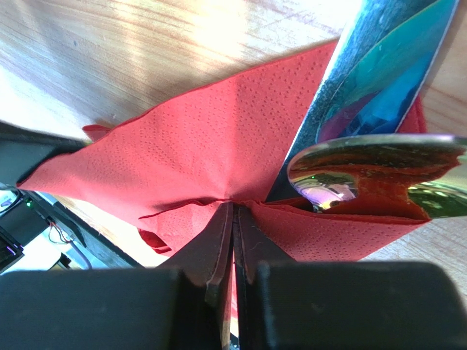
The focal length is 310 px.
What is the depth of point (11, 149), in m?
0.147
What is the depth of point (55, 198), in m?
0.460
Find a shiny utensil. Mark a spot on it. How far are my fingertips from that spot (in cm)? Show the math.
Where the fingertips would meet: pixel (234, 210), depth ≈ 14.9 cm
Shiny utensil: pixel (394, 29), depth ≈ 6.3 cm
Forward = object depth - fingertip depth = 6.3 - 14.9 = -8.6 cm
Right of the fingertips ≈ 3.3 cm
Down from the fingertips ≈ -4.6 cm
Total distance = √(forward² + right² + down²) = √((-8.6)² + 3.3² + (-4.6)²) = 10.3 cm
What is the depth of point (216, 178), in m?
0.130
